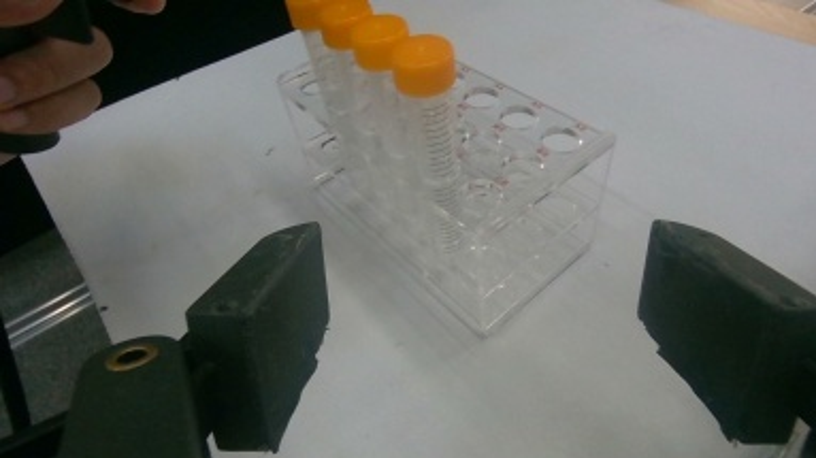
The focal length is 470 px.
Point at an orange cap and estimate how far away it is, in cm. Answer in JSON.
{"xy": [425, 52], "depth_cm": 14.7}
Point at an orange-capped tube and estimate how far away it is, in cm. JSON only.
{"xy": [380, 30], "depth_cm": 15.9}
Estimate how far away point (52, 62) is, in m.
0.177
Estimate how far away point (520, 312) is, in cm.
22.6
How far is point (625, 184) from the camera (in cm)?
27.6
